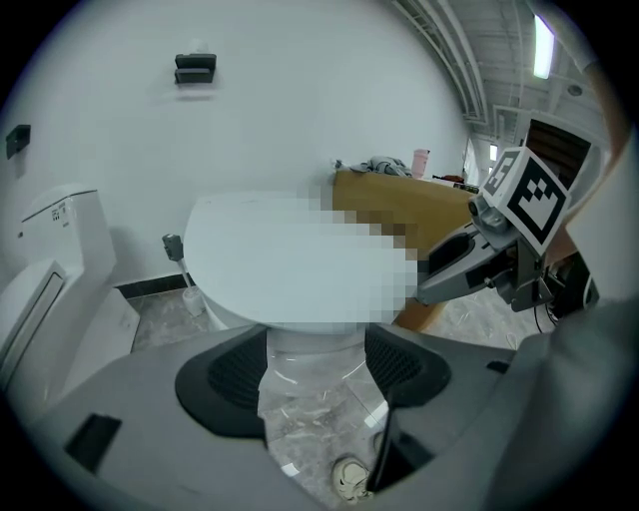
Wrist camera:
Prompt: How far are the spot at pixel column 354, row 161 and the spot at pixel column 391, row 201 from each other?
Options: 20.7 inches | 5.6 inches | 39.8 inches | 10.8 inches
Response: 20.7 inches

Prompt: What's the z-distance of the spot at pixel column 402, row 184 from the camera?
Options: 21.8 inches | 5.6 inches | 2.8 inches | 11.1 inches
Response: 21.8 inches

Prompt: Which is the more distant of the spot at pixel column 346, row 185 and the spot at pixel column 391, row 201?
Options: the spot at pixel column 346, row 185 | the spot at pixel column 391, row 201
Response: the spot at pixel column 346, row 185

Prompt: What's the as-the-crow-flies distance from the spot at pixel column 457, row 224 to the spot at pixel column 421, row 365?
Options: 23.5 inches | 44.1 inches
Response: 23.5 inches

